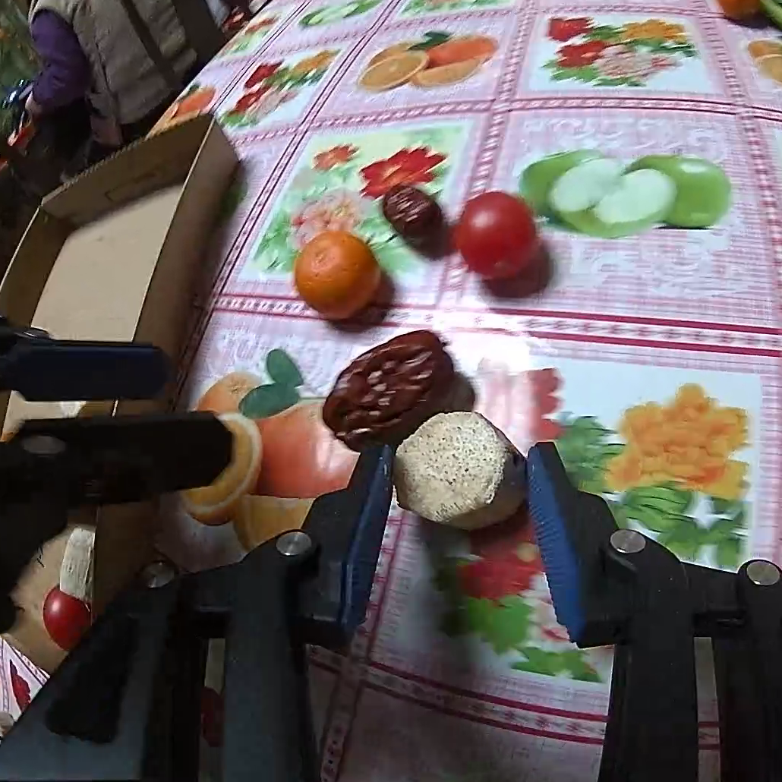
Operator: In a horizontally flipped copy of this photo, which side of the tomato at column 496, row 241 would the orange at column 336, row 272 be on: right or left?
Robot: right
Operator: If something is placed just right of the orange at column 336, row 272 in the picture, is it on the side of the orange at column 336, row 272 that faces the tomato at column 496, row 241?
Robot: yes
